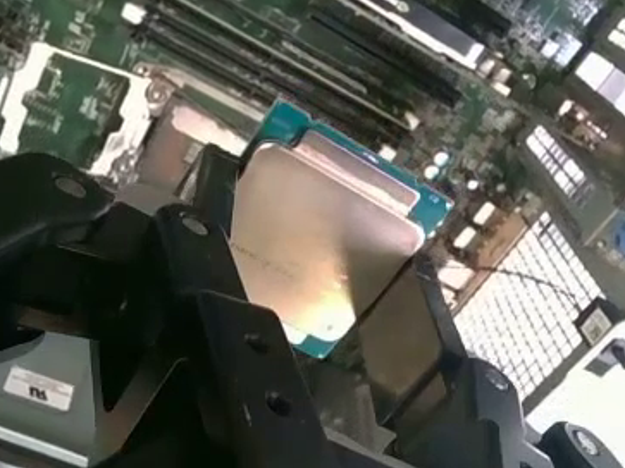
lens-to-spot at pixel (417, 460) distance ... 110 millimeters.
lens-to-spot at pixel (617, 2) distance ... 341 millimeters.
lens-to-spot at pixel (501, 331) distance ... 337 millimeters.
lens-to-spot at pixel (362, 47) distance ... 344 millimeters.
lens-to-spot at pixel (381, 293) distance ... 147 millimeters.
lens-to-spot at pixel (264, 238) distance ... 138 millimeters.
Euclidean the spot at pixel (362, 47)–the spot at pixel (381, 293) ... 224 millimeters.
